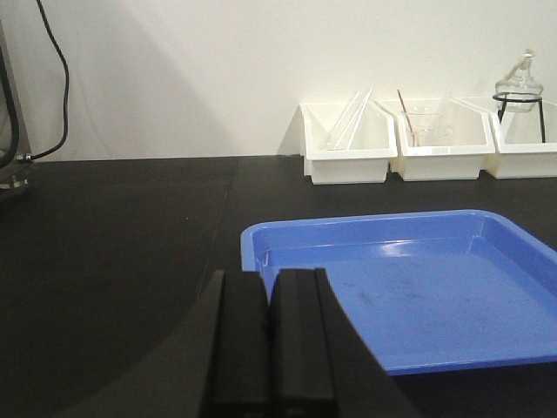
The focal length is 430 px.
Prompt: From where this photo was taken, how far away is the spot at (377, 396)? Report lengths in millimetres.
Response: The depth is 71 millimeters.

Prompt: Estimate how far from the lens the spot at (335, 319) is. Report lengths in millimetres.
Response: Its depth is about 94 millimeters.

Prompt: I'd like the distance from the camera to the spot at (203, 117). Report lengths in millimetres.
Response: Roughly 944 millimeters from the viewpoint.

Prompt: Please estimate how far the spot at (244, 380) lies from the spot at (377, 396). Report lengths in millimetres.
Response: I'd say 24 millimeters.

